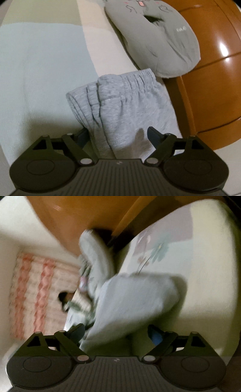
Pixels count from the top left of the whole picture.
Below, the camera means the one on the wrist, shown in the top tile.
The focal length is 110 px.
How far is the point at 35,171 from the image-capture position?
41 mm

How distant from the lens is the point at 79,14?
0.609ft

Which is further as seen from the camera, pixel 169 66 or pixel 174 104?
pixel 174 104

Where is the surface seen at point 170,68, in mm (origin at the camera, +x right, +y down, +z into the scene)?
(137, -89, 269)

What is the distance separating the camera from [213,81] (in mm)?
314

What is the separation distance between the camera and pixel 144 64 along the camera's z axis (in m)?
0.262

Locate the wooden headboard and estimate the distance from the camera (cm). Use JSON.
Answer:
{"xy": [211, 75], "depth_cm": 31.5}

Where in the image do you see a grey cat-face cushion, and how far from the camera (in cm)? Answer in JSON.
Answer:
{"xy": [153, 36], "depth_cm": 24.4}

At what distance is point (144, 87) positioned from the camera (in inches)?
7.91

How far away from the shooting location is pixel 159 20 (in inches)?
11.42

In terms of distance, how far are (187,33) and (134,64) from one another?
0.734 feet

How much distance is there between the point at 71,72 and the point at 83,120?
7.2cm

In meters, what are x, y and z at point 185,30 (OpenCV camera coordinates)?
(0.219, -0.236, 0.266)

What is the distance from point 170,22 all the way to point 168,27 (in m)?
0.022

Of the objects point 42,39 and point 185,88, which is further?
point 185,88

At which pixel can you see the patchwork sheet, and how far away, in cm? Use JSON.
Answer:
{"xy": [37, 67], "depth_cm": 11.1}

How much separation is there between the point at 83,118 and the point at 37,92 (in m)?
0.066

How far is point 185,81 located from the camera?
38.0 centimetres

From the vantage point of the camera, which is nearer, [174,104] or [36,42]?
[36,42]

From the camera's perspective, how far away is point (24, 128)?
8.7cm
